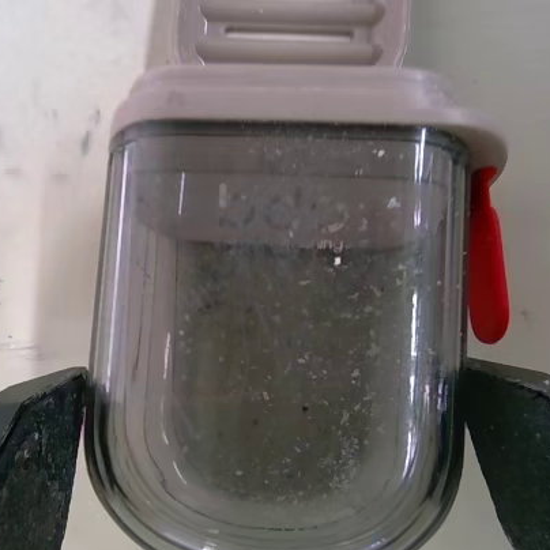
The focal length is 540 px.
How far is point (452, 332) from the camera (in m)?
0.087
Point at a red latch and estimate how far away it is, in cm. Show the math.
Position in the image: (483, 274)
Opposite edges: (489, 168), (489, 343)
Apparent size = 343 - 168 = 175 px
True size: about 3.1 cm
Depth = focal length * true size / apparent size = 540 * 3.1 / 175 = 9.6 cm
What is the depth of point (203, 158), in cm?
9.0
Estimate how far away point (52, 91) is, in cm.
13.8
